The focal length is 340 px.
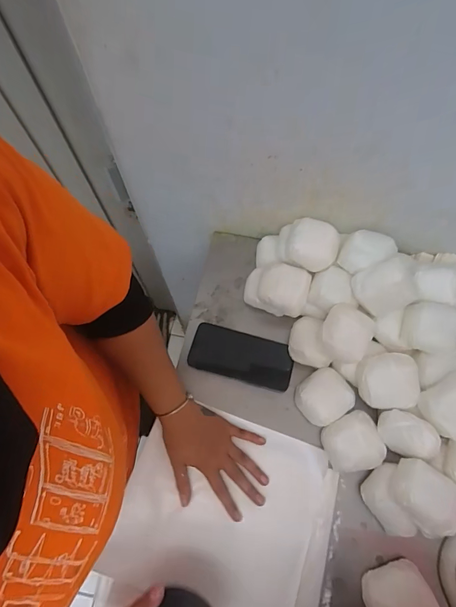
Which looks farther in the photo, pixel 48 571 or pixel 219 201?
pixel 219 201

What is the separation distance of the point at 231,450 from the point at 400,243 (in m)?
0.44

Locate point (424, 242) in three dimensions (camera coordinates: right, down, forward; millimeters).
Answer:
(329, -102, 573)

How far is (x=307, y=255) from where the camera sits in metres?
0.54

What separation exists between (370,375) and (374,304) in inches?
4.17

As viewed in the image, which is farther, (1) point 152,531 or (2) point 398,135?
(1) point 152,531

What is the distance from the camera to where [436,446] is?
45.8cm

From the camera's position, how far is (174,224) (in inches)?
26.96

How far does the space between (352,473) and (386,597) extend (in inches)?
5.54

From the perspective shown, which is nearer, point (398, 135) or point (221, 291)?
point (398, 135)

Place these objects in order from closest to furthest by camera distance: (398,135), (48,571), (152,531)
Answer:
(48,571), (398,135), (152,531)

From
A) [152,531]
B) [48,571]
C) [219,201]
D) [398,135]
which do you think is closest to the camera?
[48,571]

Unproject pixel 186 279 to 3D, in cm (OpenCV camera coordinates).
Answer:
(-11.4, -6.5, 93.7)

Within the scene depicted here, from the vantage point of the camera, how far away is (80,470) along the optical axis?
0.24m

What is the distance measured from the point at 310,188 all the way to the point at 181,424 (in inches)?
16.00

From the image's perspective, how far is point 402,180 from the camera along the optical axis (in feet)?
1.56

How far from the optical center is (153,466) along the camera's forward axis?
1.619ft

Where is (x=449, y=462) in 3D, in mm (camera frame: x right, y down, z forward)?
(298, 215, 461)

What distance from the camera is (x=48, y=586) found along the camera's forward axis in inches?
8.78

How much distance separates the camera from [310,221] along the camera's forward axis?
538mm

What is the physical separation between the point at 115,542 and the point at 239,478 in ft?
0.60

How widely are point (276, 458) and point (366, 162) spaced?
44.2 centimetres

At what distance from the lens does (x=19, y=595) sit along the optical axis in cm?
20.8
